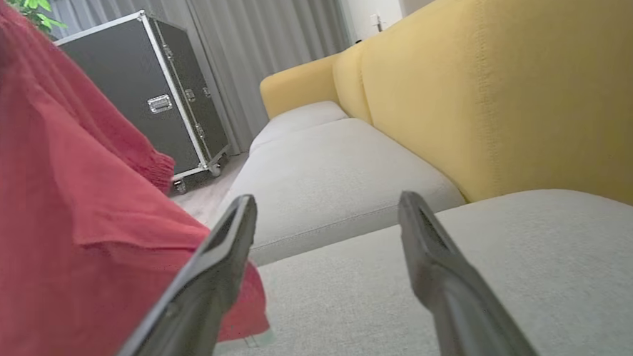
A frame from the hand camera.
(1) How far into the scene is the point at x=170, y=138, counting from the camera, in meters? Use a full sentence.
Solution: The distance from the camera to the point at x=170, y=138 is 2.57 m.
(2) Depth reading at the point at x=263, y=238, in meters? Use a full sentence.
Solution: The camera is separated from the point at x=263, y=238 by 0.66 m.
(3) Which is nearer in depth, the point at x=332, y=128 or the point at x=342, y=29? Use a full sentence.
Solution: In the comparison between the point at x=332, y=128 and the point at x=342, y=29, the closer to the camera is the point at x=332, y=128.
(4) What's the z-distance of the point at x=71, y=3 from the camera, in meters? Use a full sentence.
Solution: The range from the camera to the point at x=71, y=3 is 3.28 m.
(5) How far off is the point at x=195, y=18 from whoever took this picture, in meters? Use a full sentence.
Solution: From the lens, the point at x=195, y=18 is about 3.38 m away.
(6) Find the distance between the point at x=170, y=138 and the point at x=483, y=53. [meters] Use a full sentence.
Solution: The distance from the point at x=170, y=138 to the point at x=483, y=53 is 2.42 m.
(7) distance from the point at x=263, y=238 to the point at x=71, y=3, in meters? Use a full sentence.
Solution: The distance separating the point at x=263, y=238 and the point at x=71, y=3 is roughly 3.85 m.
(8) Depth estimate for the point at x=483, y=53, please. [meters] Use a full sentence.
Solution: Looking through the camera, the point at x=483, y=53 is about 0.55 m away.
